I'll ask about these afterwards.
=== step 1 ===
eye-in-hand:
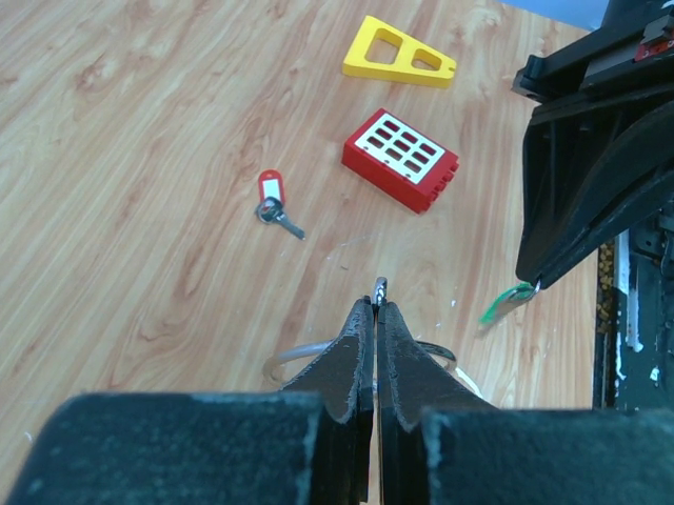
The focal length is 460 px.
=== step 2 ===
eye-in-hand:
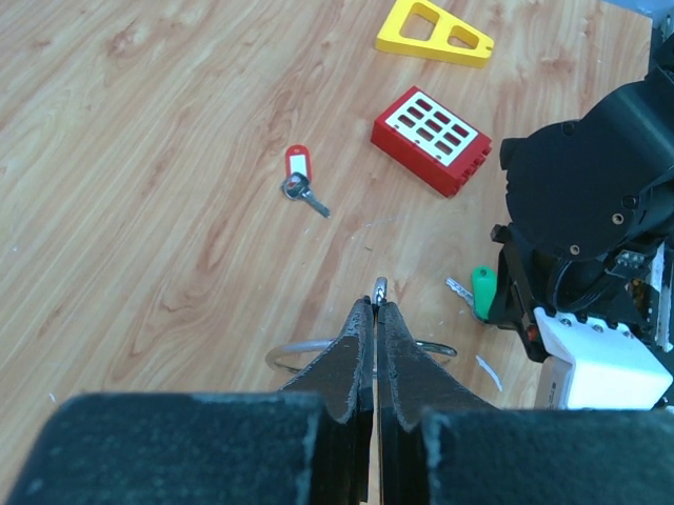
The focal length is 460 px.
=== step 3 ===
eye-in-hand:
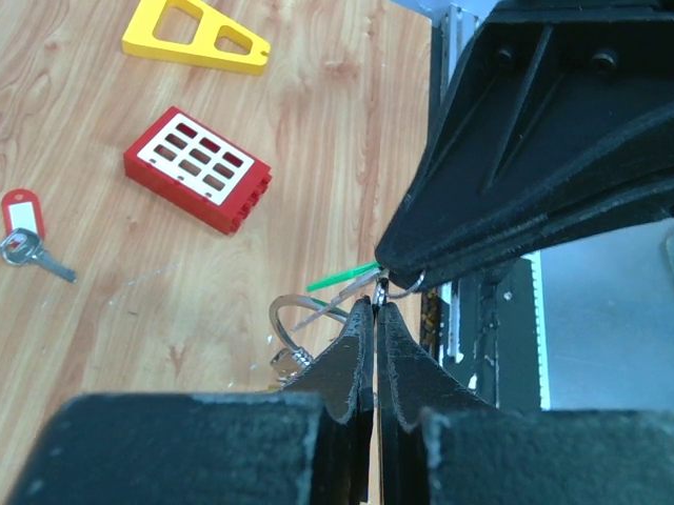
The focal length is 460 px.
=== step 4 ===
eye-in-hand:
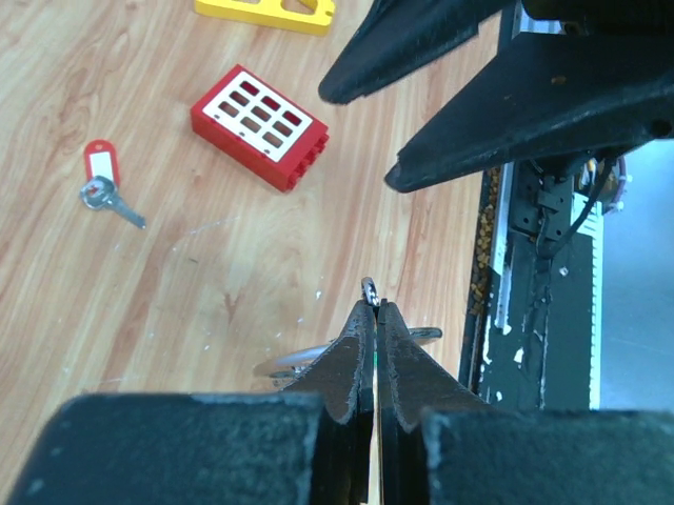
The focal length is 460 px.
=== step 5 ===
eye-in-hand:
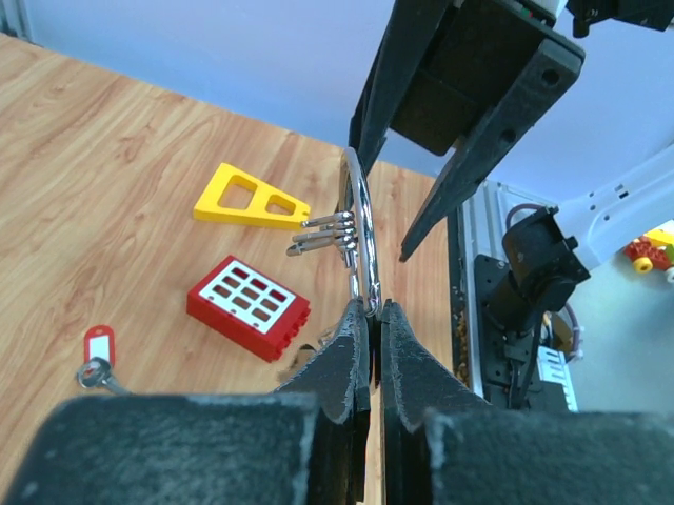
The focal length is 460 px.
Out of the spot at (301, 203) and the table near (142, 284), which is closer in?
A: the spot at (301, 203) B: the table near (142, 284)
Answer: B
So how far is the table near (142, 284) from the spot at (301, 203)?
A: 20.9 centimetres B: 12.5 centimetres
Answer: A
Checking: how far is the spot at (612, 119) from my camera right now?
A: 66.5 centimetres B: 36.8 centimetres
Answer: A
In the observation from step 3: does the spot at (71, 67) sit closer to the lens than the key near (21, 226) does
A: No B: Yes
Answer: A
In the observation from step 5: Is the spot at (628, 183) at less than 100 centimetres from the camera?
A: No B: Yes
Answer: B
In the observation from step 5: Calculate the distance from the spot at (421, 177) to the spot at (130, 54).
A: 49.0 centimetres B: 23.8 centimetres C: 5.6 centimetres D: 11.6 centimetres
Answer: A
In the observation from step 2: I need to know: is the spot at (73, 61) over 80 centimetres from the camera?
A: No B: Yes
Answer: A
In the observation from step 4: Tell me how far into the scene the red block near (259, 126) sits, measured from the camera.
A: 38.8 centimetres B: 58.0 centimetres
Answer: A
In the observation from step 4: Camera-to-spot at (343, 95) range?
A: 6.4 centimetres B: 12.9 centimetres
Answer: B
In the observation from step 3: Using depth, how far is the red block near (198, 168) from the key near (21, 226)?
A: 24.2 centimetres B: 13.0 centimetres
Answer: B
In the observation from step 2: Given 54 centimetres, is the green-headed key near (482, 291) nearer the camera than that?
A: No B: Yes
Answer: B
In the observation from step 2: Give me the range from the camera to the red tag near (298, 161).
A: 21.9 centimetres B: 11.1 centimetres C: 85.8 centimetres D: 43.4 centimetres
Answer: D
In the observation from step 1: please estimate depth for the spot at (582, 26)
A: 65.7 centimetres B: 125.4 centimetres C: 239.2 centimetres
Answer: A
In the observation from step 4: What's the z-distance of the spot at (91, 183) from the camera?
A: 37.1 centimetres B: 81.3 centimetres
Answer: A
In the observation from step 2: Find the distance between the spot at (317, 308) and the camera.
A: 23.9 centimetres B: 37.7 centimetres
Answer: B
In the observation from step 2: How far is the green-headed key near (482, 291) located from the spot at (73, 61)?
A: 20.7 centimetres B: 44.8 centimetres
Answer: B
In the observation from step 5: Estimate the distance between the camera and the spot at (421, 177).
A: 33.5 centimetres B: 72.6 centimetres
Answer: B
